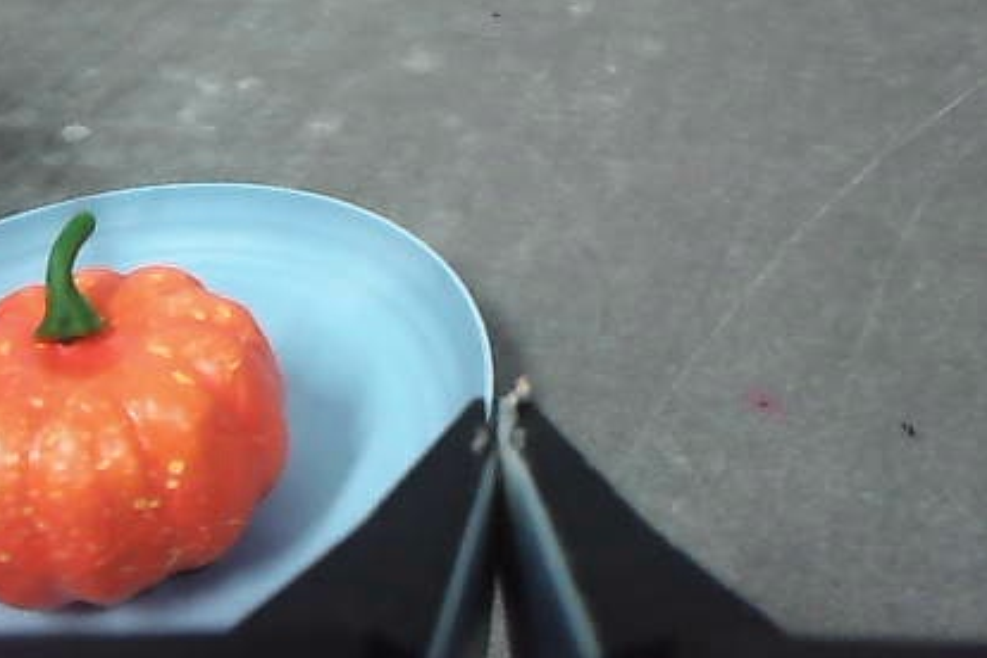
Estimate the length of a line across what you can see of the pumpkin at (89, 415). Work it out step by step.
True span: about 7.8 cm
Edge pixels: (32, 286), (163, 581)
Apparent span = sqrt((163 - 32)^2 + (581 - 286)^2) = 323 px
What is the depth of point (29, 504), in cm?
21.8
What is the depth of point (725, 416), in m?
0.290
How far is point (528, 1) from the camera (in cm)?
52.1
